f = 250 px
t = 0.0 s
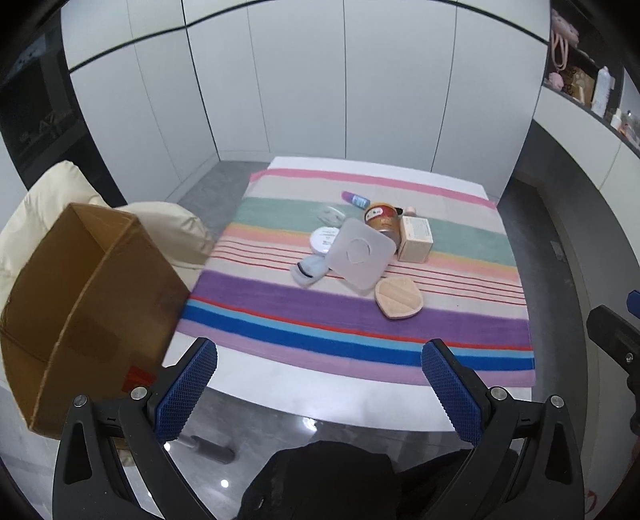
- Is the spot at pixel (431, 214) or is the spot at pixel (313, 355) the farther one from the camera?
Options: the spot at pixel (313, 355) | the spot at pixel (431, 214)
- the spot at pixel (431, 214)
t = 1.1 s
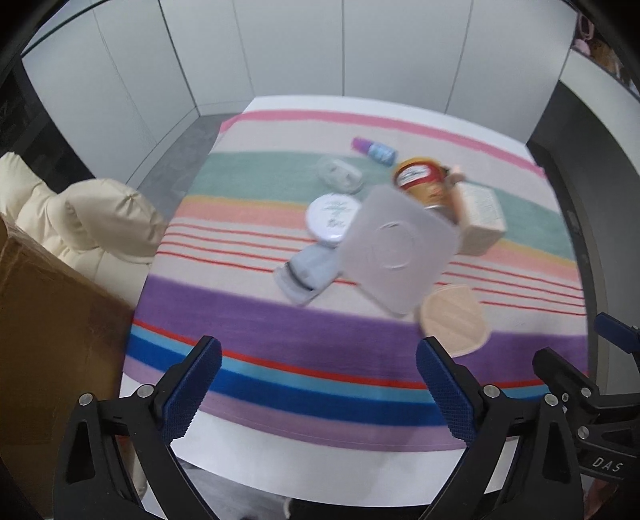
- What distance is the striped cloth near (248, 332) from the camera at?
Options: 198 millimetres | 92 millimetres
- 198 millimetres
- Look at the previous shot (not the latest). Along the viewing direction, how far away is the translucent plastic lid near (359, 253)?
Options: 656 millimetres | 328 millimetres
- 328 millimetres
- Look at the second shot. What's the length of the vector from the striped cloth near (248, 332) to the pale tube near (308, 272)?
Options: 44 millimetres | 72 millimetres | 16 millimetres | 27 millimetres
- 72 millimetres
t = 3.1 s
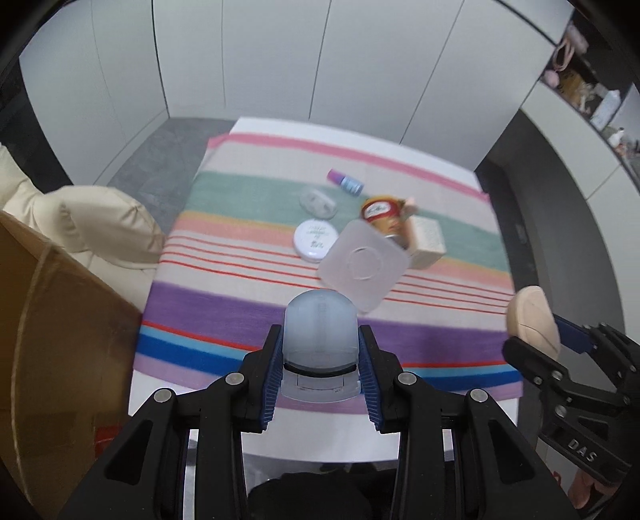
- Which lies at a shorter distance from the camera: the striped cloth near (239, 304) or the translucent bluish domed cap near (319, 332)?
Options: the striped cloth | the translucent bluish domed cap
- the translucent bluish domed cap
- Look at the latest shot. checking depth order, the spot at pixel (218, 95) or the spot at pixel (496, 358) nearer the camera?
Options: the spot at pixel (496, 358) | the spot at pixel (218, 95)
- the spot at pixel (496, 358)
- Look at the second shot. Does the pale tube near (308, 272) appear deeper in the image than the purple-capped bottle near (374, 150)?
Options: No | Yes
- No
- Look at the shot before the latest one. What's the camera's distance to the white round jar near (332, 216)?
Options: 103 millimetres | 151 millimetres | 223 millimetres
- 223 millimetres
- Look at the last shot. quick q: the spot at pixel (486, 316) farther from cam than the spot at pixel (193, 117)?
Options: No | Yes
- No
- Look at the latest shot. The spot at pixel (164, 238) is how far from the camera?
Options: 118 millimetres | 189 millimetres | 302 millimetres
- 302 millimetres
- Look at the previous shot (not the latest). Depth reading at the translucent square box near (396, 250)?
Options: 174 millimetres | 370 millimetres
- 174 millimetres
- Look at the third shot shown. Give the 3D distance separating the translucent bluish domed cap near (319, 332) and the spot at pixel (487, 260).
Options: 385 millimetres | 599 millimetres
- 385 millimetres
